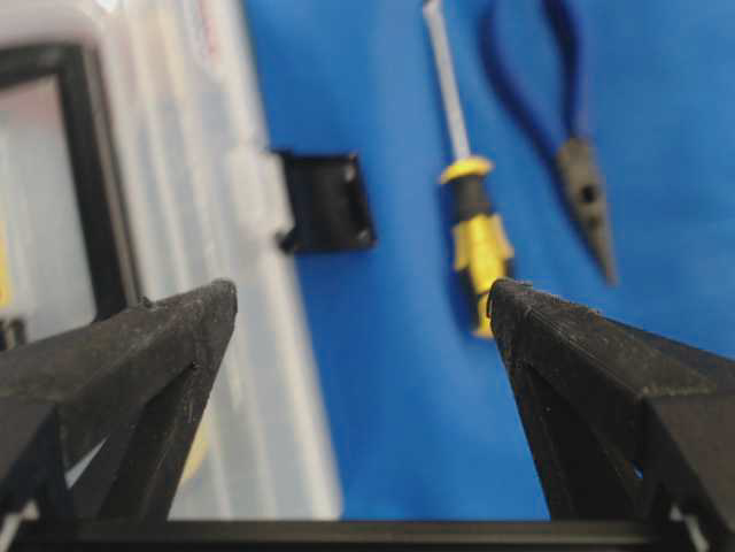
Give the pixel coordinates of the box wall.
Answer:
[172,231]

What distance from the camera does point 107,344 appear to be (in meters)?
0.12

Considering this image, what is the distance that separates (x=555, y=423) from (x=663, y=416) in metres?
0.05

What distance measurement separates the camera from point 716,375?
0.10m

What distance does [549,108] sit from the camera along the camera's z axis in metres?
0.35

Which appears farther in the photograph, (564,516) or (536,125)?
(536,125)

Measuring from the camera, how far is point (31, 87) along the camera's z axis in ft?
0.92

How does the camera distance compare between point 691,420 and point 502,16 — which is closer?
point 691,420

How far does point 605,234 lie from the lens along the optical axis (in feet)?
1.13

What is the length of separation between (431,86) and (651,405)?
0.27 metres

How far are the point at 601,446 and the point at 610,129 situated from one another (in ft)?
0.83

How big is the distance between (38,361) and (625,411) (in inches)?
3.26

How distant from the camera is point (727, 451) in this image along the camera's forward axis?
0.09m

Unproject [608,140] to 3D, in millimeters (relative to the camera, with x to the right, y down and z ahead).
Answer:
(121, -62, 348)

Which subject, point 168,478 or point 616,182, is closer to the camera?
point 168,478

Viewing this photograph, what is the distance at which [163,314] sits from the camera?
134 millimetres

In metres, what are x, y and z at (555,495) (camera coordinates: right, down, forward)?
(0.035, 0.039, 0.127)

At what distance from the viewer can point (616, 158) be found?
0.35 meters
